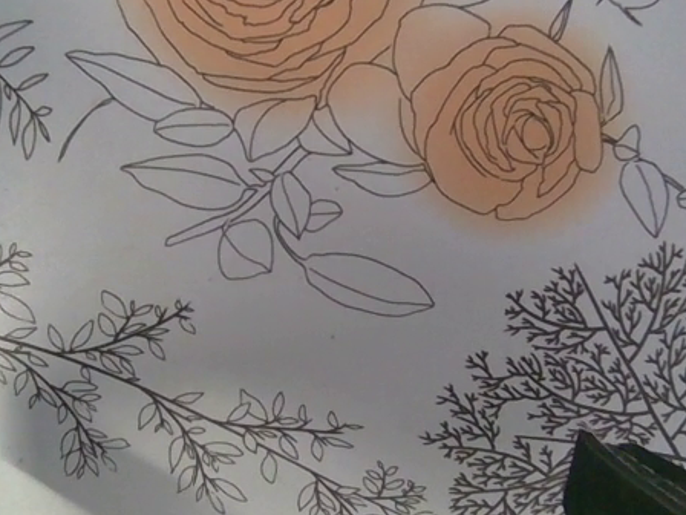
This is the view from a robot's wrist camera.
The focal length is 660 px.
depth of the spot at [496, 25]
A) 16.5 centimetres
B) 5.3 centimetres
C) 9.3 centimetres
C) 9.3 centimetres
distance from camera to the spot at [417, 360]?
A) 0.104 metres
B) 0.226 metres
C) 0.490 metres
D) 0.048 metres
A) 0.104 metres
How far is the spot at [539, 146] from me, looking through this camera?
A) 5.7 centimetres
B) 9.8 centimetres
B) 9.8 centimetres
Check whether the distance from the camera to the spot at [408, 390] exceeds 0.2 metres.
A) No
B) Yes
A) No
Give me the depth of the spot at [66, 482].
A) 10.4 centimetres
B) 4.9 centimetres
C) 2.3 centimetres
A) 10.4 centimetres
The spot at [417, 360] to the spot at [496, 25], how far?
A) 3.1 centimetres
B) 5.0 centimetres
B) 5.0 centimetres
